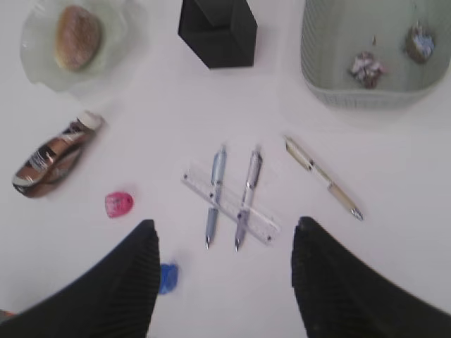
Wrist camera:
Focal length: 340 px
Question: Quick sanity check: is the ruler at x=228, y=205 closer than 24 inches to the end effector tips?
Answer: yes

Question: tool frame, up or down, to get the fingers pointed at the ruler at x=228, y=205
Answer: down

